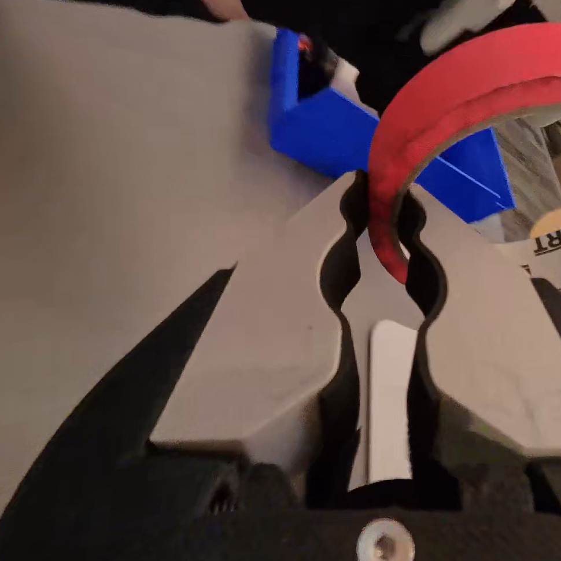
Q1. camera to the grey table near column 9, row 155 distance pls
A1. 32.6 cm

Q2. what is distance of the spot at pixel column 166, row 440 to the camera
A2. 7.2 cm

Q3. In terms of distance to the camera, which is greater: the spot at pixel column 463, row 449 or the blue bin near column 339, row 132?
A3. the blue bin near column 339, row 132

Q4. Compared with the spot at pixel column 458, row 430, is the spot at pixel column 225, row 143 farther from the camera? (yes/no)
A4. yes

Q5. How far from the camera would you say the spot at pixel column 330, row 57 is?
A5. 48.3 cm

